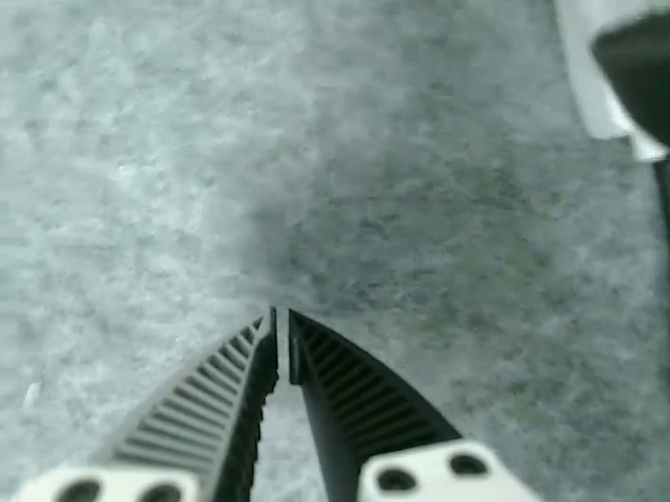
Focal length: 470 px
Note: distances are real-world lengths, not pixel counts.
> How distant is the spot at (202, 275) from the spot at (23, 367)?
6 cm.
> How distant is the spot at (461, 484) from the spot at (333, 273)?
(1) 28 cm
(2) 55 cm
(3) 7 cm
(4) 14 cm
(3) 7 cm
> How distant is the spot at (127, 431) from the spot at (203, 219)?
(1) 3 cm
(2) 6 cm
(2) 6 cm
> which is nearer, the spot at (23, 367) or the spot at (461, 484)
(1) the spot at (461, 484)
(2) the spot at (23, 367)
(1) the spot at (461, 484)
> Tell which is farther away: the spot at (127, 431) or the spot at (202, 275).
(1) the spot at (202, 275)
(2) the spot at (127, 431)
(1) the spot at (202, 275)
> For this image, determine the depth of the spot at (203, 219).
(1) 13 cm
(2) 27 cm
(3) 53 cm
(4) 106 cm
(1) 13 cm
